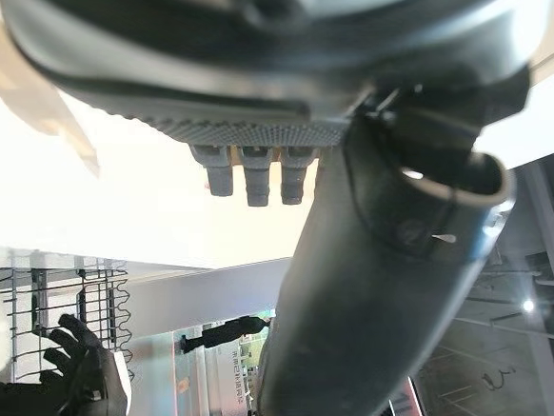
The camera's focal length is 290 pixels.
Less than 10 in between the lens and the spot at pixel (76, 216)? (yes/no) yes
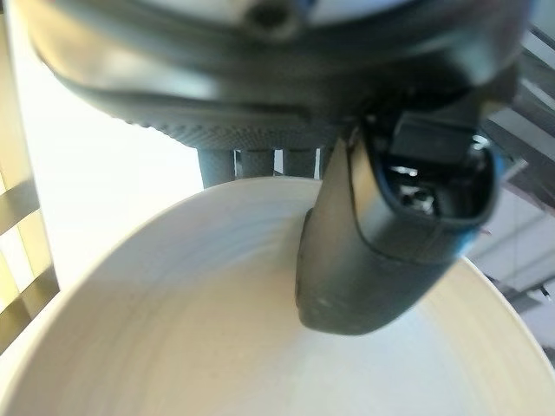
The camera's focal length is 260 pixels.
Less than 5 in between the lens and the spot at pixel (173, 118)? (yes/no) yes
